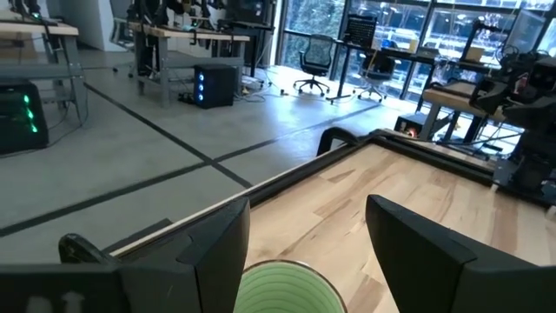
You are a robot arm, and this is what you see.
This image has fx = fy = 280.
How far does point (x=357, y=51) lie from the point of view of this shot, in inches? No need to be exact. 187
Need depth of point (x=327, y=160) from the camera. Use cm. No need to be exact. 65
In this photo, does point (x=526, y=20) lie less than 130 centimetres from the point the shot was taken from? no
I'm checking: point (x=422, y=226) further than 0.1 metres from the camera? no
